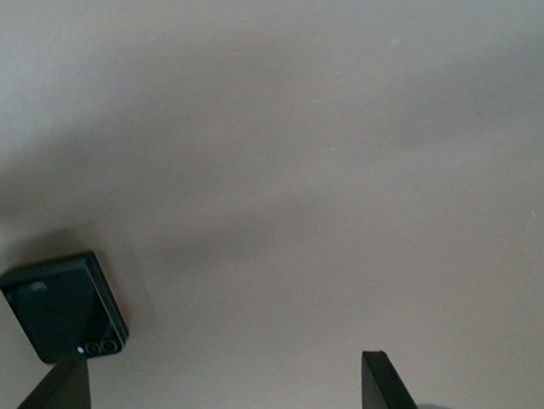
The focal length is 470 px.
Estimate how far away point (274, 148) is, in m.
0.30
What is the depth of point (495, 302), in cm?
33.8
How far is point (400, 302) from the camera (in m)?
0.34
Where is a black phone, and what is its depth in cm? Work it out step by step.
Pixel: (63, 303)
Opposite edges: (23, 329), (110, 291)
Apparent span = √((110 - 23)² + (329 - 291)²) = 95 px
Physical span ≈ 7.2 cm
Depth = focal length × physical span / apparent span = 470 × 7.2 / 95 = 35.6 cm
